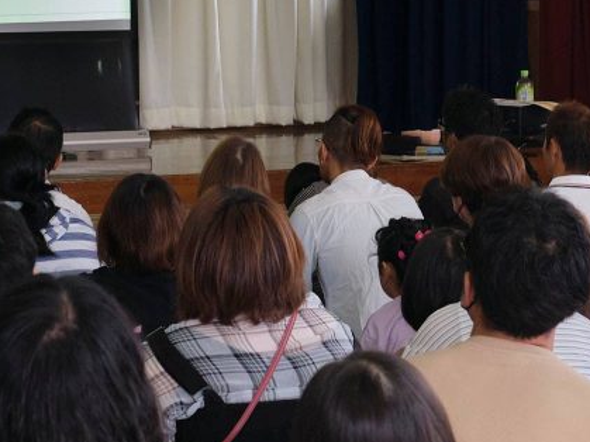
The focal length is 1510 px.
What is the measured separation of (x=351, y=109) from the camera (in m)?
4.01

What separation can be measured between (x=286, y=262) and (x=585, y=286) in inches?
19.7

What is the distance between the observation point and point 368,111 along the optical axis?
4029 millimetres

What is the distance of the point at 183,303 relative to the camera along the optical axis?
234cm

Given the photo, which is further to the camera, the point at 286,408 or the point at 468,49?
the point at 468,49

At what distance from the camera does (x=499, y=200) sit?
6.89 ft

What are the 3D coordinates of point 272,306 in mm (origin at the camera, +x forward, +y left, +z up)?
(2303, 34, -129)

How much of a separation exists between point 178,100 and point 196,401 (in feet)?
19.4

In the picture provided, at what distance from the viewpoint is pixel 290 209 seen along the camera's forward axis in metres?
4.37

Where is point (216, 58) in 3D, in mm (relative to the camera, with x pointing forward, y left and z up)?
(8032, 418, 864)

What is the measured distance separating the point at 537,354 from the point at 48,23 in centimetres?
558

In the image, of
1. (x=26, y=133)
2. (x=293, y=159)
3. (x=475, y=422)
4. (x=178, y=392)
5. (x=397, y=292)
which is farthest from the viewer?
(x=293, y=159)

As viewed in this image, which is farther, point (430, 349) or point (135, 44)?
point (135, 44)

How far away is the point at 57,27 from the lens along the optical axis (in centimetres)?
717

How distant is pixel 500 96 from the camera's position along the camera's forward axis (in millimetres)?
7481

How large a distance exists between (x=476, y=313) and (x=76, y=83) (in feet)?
17.7

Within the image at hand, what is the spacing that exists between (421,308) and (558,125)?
1.47 metres

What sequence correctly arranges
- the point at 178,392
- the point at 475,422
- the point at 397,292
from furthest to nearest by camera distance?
the point at 397,292
the point at 178,392
the point at 475,422

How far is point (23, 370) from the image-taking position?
4.23 feet

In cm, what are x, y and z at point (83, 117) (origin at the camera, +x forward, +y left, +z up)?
(724, 100, 49)

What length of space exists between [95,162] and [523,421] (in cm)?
531

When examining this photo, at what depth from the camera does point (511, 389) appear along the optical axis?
6.06 feet

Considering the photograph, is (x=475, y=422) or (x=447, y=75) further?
(x=447, y=75)
